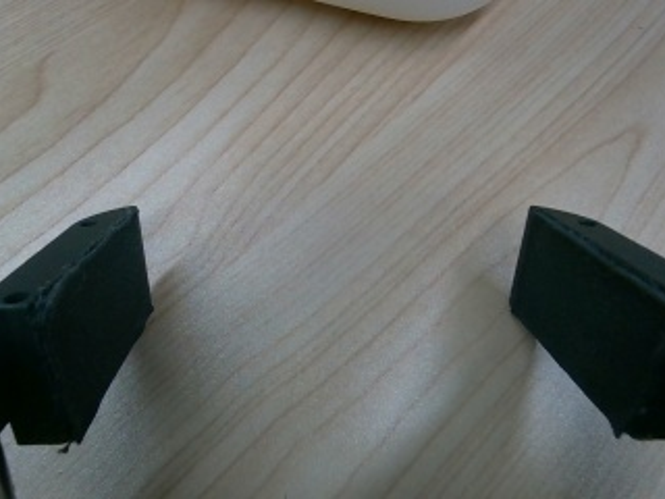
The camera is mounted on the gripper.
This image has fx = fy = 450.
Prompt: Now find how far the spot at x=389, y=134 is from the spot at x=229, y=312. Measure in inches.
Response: The Euclidean distance from the spot at x=229, y=312 to the spot at x=389, y=134 measures 2.5 in.

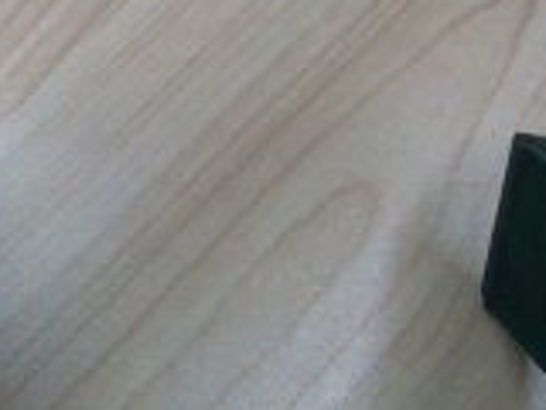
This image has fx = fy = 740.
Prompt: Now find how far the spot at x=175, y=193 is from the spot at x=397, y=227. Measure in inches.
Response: The Euclidean distance from the spot at x=397, y=227 to the spot at x=175, y=193 measures 1.3 in.

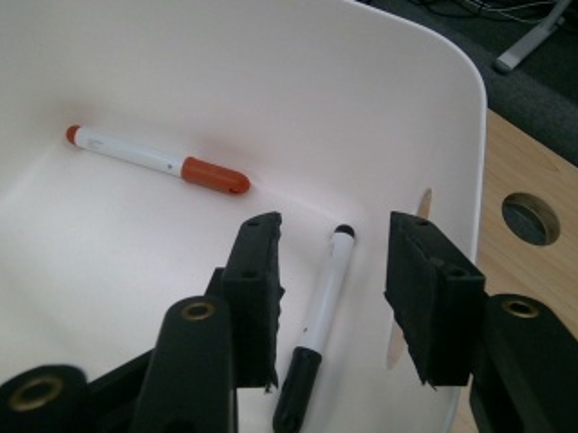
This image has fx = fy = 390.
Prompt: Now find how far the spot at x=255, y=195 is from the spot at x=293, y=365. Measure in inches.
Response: The Euclidean distance from the spot at x=293, y=365 to the spot at x=255, y=195 measures 4.7 in.

